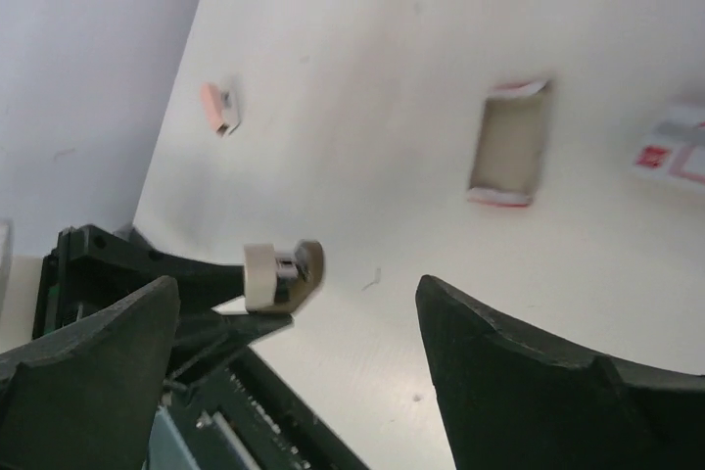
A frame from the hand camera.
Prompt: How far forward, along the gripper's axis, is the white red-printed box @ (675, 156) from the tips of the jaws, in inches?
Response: 2.9in

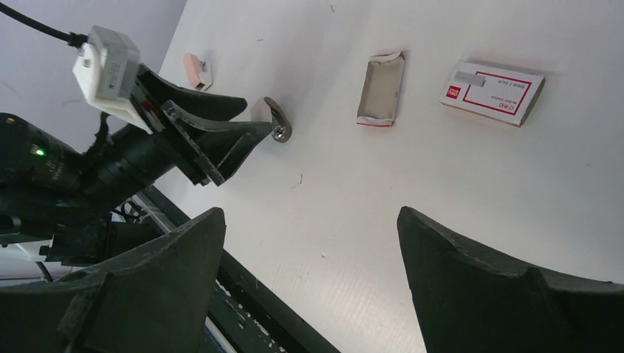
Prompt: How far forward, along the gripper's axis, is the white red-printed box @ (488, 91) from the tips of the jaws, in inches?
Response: 5.2in

